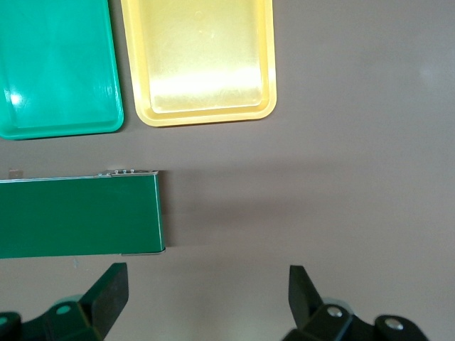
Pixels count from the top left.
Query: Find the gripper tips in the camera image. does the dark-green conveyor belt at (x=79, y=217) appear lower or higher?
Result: higher
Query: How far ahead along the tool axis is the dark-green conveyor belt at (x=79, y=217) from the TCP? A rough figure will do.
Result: 34 cm
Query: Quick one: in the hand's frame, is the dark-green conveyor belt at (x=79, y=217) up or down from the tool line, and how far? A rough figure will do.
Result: down: 6 cm
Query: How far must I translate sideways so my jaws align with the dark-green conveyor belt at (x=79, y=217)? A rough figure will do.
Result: left: 26 cm
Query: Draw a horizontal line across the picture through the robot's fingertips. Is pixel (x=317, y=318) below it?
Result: yes
